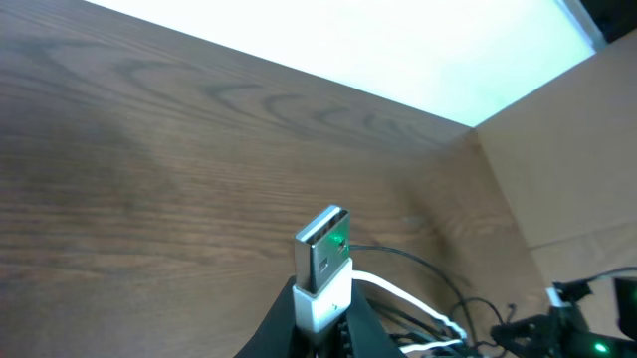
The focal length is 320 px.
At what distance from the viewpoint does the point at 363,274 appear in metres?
0.496

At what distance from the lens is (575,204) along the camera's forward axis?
0.841 meters

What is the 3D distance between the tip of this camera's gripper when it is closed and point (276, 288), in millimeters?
325

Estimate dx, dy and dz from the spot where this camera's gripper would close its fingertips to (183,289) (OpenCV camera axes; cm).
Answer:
(-14.2, 8.1, 23.9)

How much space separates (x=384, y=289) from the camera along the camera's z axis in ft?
1.672

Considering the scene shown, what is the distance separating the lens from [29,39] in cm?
34.7

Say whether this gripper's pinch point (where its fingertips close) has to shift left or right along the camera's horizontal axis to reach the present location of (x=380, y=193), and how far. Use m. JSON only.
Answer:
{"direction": "right", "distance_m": 0.113}

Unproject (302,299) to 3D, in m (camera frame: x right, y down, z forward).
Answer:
(-0.004, 0.026, 0.069)

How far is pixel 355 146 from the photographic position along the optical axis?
2.055ft

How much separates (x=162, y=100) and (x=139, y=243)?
0.188 m

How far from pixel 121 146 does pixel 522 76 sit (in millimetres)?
920

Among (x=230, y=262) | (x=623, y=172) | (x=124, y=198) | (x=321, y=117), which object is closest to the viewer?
(x=124, y=198)

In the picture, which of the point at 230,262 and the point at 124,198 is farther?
the point at 230,262

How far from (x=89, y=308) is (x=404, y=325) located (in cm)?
41.6

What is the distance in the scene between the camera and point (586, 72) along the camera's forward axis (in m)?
0.835

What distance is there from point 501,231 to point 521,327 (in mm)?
453

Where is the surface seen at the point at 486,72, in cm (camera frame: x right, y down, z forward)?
(40.3, -26.2, 78.4)

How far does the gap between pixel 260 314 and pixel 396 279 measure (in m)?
0.254

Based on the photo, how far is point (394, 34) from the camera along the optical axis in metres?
0.595

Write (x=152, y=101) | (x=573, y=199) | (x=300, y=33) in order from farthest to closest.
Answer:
(x=573, y=199) → (x=300, y=33) → (x=152, y=101)

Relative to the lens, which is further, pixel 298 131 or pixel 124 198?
pixel 298 131

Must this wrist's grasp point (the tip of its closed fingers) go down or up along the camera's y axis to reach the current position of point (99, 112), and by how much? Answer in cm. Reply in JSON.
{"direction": "up", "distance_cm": 10.8}

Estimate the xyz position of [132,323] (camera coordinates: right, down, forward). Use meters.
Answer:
(-0.174, 0.134, 0.296)

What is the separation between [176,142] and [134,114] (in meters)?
0.056

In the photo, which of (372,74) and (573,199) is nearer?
(372,74)

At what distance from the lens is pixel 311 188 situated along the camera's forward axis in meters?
0.507

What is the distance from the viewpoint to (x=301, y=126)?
0.554 m
